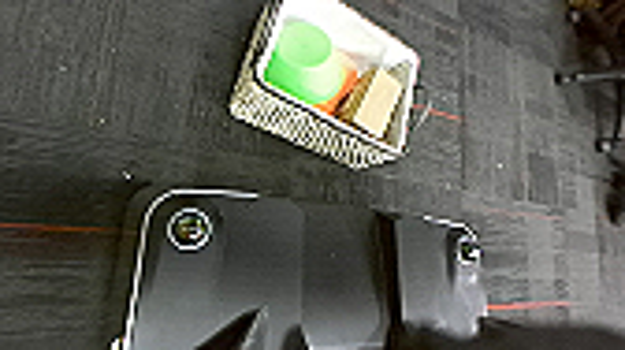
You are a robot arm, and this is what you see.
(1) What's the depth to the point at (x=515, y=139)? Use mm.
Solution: roughly 1292 mm
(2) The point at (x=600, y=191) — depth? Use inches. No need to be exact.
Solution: roughly 62 in
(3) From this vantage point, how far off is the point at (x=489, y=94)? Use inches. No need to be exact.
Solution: roughly 49 in
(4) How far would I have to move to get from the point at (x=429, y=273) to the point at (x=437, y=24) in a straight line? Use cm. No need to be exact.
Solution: roughly 92 cm
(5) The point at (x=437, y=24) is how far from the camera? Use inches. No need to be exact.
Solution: roughly 45 in
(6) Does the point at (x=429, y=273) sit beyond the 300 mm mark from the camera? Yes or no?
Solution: yes
